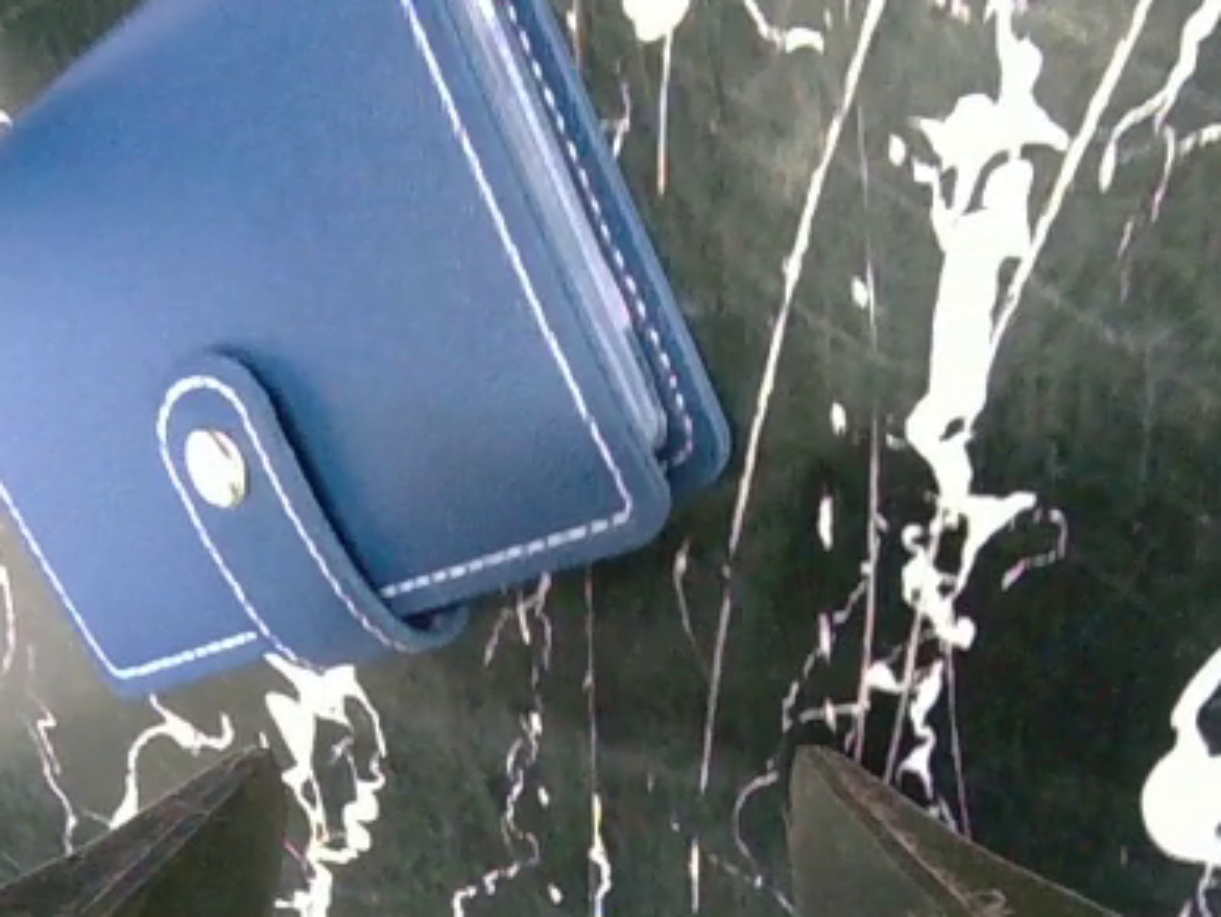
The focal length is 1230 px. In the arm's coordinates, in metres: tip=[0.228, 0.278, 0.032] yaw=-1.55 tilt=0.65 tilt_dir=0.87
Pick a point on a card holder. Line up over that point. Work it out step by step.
Card holder: at (305, 339)
Where the gripper would land: (605, 715)
Offset right in the image ≈ -0.028 m
Offset up in the image ≈ 0.051 m
Image right, in the arm's axes = (cos(yaw), sin(yaw)) = (cos(-1.55), sin(-1.55)) = (0.021, -1.000)
Image up, in the arm's axes = (-sin(yaw), cos(yaw)) = (1.000, 0.021)
Move = offset right × image right + offset up × image up = -0.028 × (0.021, -1.000) + 0.051 × (1.000, 0.021) = (0.050, 0.029) m
Target = tip + move = (0.228, 0.278) + (0.050, 0.029) = (0.278, 0.307) m
Length of the move = √(0.050² + 0.029²) = 0.058 m
Lined up before moving (within 0.02 m)? 0.058 ≥ 0.02, so no
